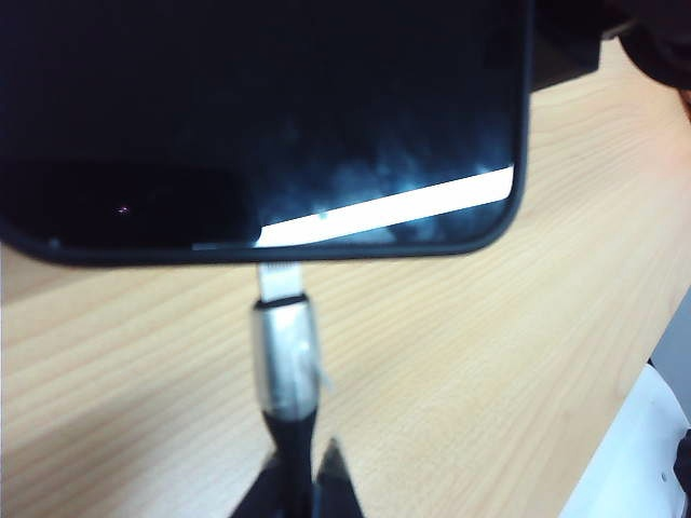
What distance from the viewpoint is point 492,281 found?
0.862 feet

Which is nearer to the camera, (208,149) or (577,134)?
(208,149)

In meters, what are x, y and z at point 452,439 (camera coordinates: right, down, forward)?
(0.041, 0.076, 0.208)

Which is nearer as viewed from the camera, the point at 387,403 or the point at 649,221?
the point at 387,403

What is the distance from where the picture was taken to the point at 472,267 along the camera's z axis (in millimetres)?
255

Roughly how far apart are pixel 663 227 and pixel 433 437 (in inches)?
15.39

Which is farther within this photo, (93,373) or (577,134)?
(577,134)

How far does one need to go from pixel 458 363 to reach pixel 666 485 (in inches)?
7.79

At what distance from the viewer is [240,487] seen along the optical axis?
14.6cm

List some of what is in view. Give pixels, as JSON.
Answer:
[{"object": "charging cable", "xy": [289, 442]}]

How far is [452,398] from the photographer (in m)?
0.215

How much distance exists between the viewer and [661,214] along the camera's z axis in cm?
47.8

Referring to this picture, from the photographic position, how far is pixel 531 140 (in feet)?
1.132

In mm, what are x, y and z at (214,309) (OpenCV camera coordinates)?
(-45, 16, 158)

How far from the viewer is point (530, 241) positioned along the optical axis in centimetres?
30.2

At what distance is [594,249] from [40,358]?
0.345 meters

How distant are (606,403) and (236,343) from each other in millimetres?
244

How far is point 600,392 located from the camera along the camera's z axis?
0.299m
